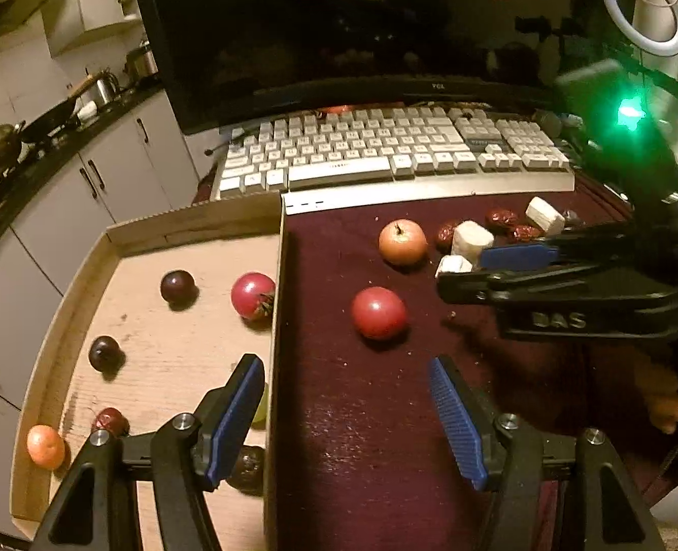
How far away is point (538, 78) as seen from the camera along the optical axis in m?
0.315

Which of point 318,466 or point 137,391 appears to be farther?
point 137,391

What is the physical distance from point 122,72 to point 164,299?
185.3 cm

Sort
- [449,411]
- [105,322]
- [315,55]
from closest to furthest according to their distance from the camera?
[449,411] < [105,322] < [315,55]

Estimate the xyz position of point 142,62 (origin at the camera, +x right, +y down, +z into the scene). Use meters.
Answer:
(-0.950, -1.020, 1.013)

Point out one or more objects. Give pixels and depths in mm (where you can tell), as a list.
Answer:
- ring light (645, 10)
- red date (110, 421): 136 mm
- dark monitor (350, 10): 257 mm
- orange fruit (46, 445)
- cardboard box (112, 239): 250 mm
- red tomato (252, 295): 184 mm

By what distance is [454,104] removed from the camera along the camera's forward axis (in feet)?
1.212

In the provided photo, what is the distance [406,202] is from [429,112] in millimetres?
153

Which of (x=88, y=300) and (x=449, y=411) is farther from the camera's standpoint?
(x=88, y=300)

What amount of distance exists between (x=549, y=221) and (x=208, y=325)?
0.276 m

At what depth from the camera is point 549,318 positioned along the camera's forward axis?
93mm

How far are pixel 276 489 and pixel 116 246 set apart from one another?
10.57 inches

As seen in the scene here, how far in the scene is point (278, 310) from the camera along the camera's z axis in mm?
176

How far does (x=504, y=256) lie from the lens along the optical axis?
0.574 feet

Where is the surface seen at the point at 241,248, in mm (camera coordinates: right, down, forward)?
(-81, -23, 253)

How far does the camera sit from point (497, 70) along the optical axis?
12.36 inches

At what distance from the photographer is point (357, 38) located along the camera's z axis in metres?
0.286

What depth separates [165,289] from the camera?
7.95 inches
